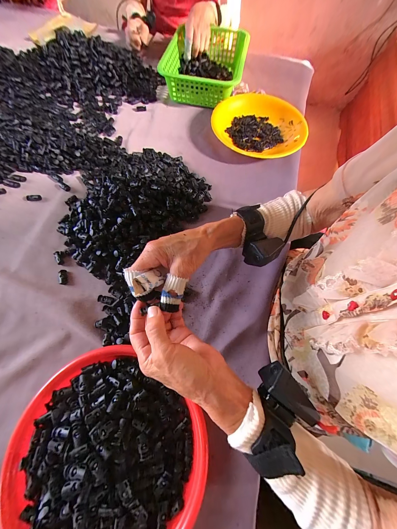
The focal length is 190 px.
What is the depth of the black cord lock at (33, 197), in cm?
42.4
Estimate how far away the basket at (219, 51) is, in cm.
57.5
